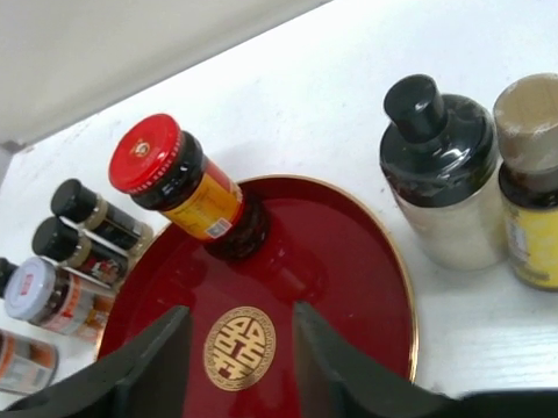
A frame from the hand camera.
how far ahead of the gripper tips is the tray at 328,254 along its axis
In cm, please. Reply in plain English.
Roughly 15.5 cm.

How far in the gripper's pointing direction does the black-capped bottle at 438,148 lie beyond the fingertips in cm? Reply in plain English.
10.1 cm in the pointing direction.

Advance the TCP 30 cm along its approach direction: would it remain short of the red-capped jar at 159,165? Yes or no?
No

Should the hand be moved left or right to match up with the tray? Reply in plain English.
It's right for the tray.

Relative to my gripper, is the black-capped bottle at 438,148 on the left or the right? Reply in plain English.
It's right for the black-capped bottle at 438,148.

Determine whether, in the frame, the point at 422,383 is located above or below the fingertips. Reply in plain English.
The point at 422,383 appears below the fingertips in the frame.

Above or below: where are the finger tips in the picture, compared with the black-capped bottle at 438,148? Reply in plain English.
The finger tips appear below the black-capped bottle at 438,148 in the picture.

